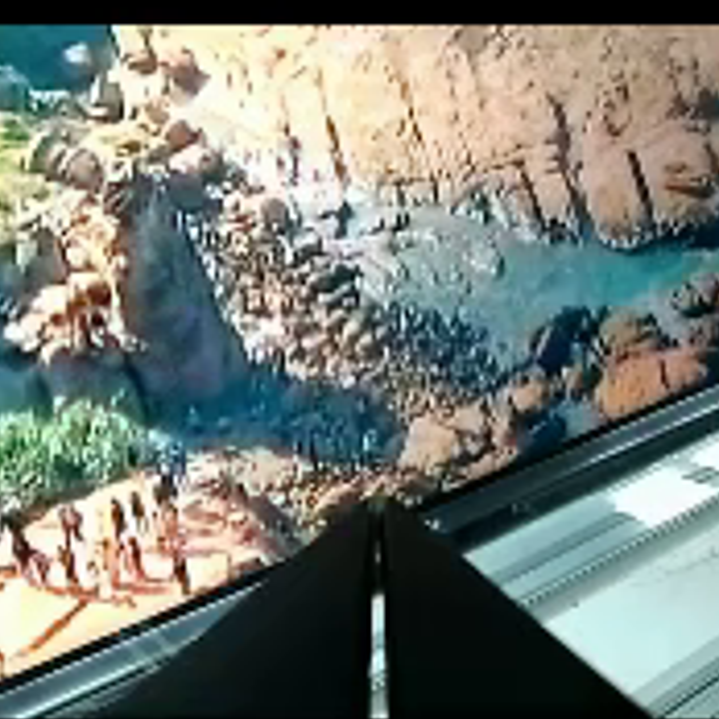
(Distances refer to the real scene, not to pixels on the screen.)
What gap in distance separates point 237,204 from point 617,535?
246 millimetres

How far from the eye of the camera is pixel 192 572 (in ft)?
1.108

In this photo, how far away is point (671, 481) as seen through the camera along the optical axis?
0.483m

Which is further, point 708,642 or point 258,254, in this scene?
point 708,642

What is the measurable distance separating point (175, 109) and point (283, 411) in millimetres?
109

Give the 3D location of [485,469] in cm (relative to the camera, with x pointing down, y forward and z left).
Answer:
(4.5, 41.1, -5.2)

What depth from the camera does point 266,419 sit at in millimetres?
349

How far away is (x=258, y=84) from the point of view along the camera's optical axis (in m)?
0.339

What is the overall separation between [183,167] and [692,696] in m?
0.364

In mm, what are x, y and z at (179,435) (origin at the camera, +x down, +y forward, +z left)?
(26, 331, 60)

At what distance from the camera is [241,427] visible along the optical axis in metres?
0.344

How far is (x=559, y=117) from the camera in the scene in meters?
0.414

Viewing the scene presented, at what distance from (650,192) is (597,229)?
0.122 ft

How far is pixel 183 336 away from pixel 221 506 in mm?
61

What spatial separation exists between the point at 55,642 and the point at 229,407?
0.310ft

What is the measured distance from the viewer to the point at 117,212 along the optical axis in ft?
1.035

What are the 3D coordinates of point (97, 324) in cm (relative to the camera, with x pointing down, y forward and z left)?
(-1.1, 31.4, 8.3)

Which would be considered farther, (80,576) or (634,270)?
(634,270)

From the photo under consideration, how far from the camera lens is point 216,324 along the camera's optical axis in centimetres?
33.6

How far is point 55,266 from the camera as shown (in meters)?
0.306

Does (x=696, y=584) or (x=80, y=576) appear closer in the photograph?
(x=80, y=576)
